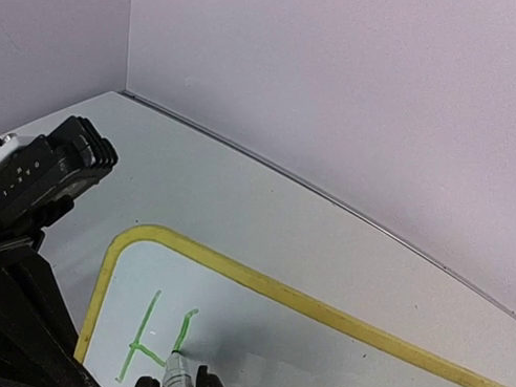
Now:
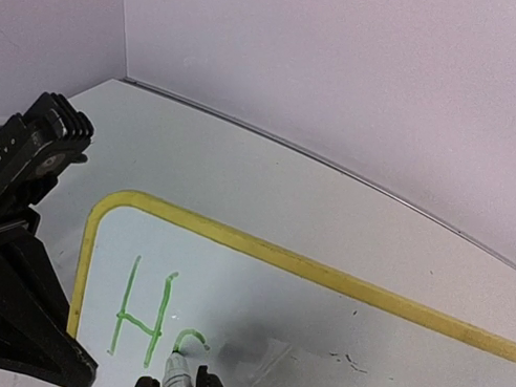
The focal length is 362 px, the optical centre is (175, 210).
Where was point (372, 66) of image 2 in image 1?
[373, 102]
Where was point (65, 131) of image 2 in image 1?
[93, 160]
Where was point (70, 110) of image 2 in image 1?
[96, 136]
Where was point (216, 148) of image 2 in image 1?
[213, 171]
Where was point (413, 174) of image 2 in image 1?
[404, 209]
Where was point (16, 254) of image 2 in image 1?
[23, 274]
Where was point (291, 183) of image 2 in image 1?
[284, 211]
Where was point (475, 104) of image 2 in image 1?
[470, 145]
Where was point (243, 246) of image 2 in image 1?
[266, 290]
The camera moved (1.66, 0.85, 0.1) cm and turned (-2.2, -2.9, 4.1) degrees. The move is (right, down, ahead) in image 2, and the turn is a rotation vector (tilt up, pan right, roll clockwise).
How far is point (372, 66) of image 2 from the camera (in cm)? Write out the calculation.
Match in image 1: (373, 102)
Lens distortion: too large to triangulate
Depth by eye ≈ 41.5 cm
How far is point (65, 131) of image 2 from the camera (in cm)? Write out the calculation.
Match in image 1: (93, 160)
Lens distortion: too large to triangulate
Depth by eye ≈ 13.3 cm
